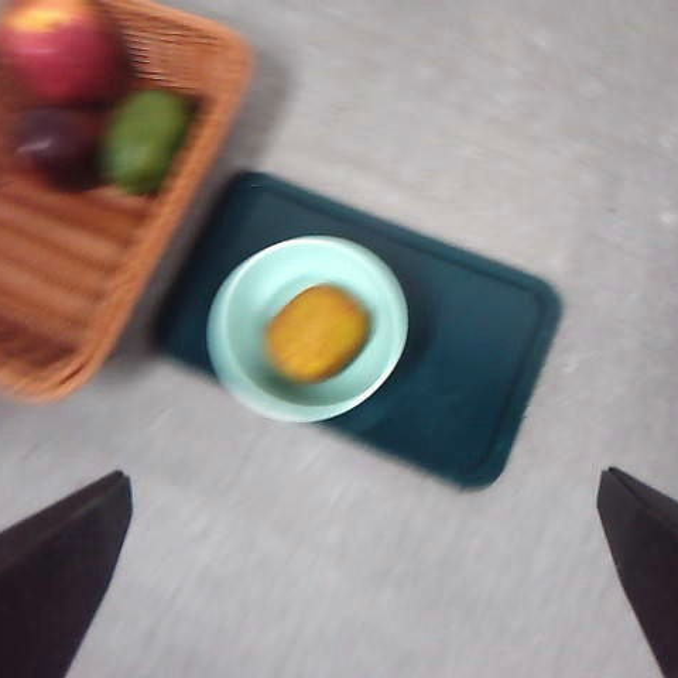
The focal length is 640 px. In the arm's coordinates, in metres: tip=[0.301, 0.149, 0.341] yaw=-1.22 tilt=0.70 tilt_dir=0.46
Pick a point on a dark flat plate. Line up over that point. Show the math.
Dark flat plate: at (480, 355)
Spot straight below the gripper: (405, 531)
Error right in the picture: about 0.056 m
Error up in the picture: about 0.120 m
Picture right, in the arm's axes = (cos(yaw), sin(yaw)) = (cos(-1.22), sin(-1.22)) = (0.344, -0.939)
Picture up, in the arm's axes = (-sin(yaw), cos(yaw)) = (0.939, 0.344)
Move = error right * picture right + error up * picture up = 0.056 * (0.344, -0.939) + 0.120 * (0.939, 0.344) = (0.132, -0.011) m
New position = tip + move = (0.301, 0.149) + (0.132, -0.011) = (0.433, 0.138) m
Distance to move = sqrt(0.132^2 + (-0.011)^2) = 0.132 m
Lined up to begin with (within 0.02 m)? 0.132 >= 0.02, so no
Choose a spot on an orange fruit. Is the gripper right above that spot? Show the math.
Orange fruit: at (318, 332)
Spot straight below the gripper: (405, 531)
Error right in the picture: about -0.053 m
Error up in the picture: about 0.122 m
Picture right, in the arm's axes = (cos(yaw), sin(yaw)) = (cos(-1.22), sin(-1.22)) = (0.344, -0.939)
Picture up, in the arm's axes = (-sin(yaw), cos(yaw)) = (0.939, 0.344)
Move = error right * picture right + error up * picture up = -0.053 * (0.344, -0.939) + 0.122 * (0.939, 0.344) = (0.096, 0.092) m
New position = tip + move = (0.301, 0.149) + (0.096, 0.092) = (0.397, 0.241) m
Distance to move = sqrt(0.096^2 + 0.092^2) = 0.133 m
Lined up (within 0.02 m)? 0.133 >= 0.02, so no
